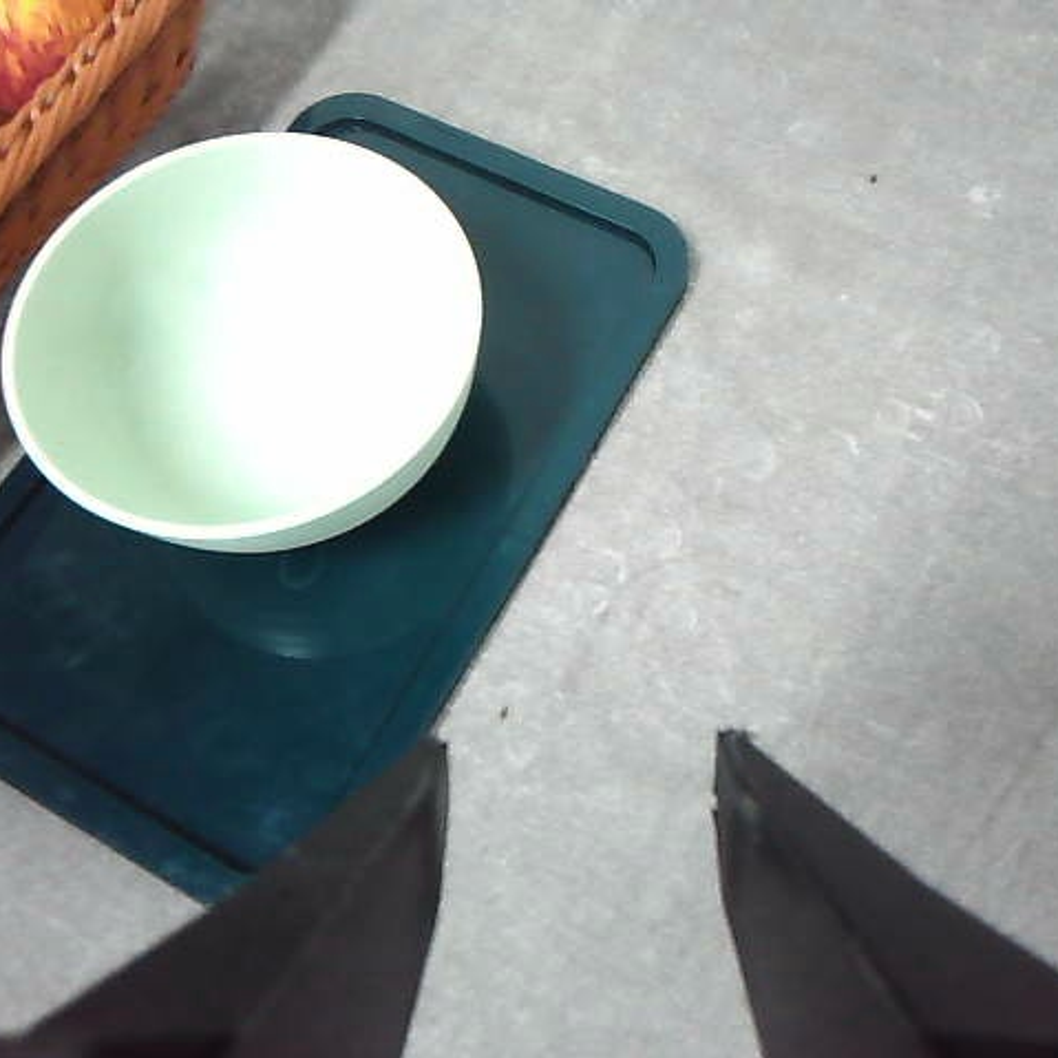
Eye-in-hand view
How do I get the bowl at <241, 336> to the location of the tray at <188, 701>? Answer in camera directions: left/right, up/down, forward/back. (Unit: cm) Left by 0.4 cm, down by 11.6 cm, back by 3.4 cm.
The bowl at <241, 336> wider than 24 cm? No.
